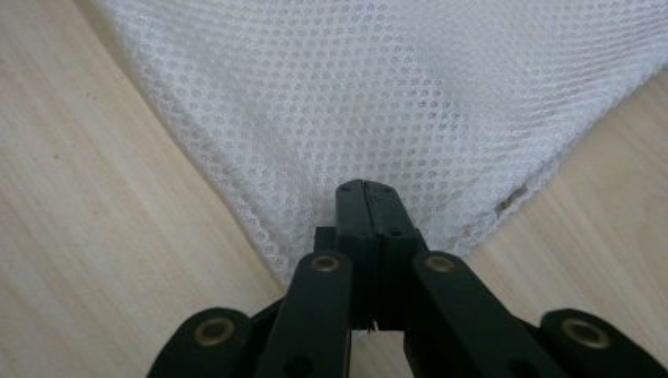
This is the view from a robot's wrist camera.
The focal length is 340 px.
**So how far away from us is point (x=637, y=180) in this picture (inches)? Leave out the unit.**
5.3

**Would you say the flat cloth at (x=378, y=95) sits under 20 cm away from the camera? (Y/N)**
Y

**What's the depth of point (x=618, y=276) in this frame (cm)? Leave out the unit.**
12.7

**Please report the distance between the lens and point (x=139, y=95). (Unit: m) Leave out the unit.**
0.112

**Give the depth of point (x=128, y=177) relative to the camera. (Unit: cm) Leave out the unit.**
10.7

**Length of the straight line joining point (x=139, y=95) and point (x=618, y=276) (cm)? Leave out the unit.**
18.2

